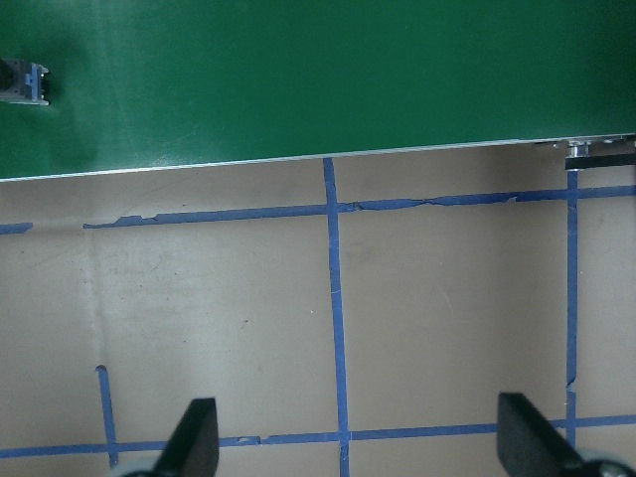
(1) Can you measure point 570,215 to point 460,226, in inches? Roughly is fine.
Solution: 4
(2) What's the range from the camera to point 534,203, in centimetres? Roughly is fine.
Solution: 45
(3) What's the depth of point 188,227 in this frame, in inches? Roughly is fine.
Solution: 18
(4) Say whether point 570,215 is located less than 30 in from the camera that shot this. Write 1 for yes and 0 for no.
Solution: 1
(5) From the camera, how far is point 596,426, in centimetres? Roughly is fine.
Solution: 48
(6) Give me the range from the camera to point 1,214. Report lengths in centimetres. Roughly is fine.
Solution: 46
